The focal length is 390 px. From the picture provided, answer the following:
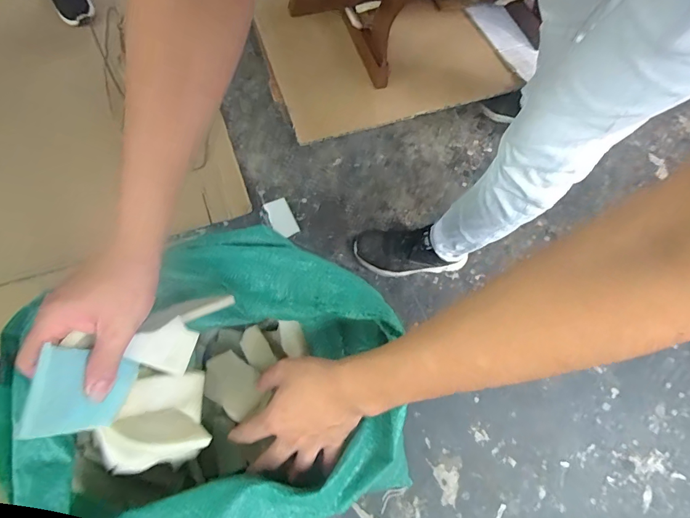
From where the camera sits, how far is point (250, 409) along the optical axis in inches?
17.62

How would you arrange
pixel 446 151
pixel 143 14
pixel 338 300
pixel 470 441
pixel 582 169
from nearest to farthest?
pixel 143 14 → pixel 338 300 → pixel 582 169 → pixel 470 441 → pixel 446 151

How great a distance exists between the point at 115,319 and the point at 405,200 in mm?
879

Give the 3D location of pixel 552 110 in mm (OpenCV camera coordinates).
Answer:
(258, -186, 506)

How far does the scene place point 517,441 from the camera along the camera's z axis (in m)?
0.895

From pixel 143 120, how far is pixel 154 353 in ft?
0.714

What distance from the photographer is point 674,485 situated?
90.2cm

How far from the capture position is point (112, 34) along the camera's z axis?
43.94 inches

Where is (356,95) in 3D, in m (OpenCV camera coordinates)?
(0.027, -0.432, 1.037)

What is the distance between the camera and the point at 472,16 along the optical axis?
118.3 centimetres

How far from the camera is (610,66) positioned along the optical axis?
44.6 centimetres

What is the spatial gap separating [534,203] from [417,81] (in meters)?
0.622

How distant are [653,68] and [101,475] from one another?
30.42 inches

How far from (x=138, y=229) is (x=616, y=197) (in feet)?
4.365

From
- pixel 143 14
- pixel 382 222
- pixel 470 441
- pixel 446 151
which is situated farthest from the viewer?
pixel 446 151

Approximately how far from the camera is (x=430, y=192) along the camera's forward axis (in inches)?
43.95

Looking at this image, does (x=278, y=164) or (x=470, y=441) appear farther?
(x=278, y=164)

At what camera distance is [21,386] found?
0.384 meters

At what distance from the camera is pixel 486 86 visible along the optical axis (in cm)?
112.1

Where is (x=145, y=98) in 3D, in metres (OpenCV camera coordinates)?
(-0.154, -0.124, 0.290)

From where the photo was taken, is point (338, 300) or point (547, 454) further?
point (547, 454)

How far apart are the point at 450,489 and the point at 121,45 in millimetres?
1481
